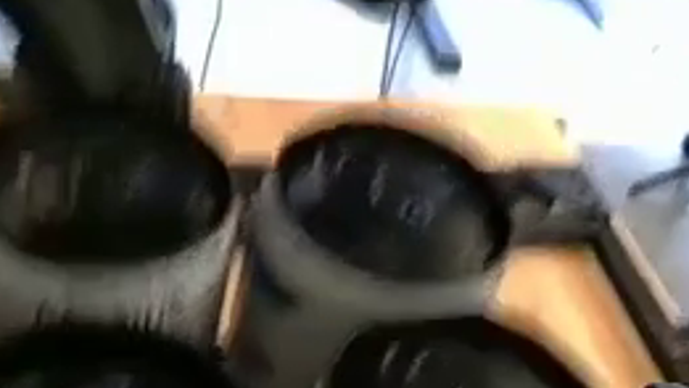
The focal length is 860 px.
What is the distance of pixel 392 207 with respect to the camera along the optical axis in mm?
184

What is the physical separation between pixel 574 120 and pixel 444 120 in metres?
1.83

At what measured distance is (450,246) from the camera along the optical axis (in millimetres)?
180

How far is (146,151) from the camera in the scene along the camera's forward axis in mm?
178

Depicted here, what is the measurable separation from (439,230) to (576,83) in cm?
258.4

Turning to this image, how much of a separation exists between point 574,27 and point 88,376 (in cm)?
296.8

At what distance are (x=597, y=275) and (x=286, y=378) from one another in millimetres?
509

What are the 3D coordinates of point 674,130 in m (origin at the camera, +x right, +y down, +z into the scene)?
(0.975, -0.183, 2.577)

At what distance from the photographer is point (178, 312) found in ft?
0.53

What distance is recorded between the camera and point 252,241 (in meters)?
0.18

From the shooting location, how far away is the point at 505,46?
2.72 m

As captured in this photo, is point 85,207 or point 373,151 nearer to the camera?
point 85,207

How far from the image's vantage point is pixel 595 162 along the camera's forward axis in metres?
2.36

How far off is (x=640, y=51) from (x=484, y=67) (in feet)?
2.14

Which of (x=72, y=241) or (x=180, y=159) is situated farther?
(x=180, y=159)

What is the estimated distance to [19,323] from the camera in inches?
6.08

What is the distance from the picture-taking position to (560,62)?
2.73 meters

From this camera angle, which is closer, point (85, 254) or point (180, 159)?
point (85, 254)

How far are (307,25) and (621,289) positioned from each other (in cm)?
198.7

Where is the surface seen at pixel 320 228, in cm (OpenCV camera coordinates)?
(-0.5, 0.7, 17.5)

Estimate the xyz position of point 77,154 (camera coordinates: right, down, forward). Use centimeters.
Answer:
(-5.3, -0.8, 17.2)
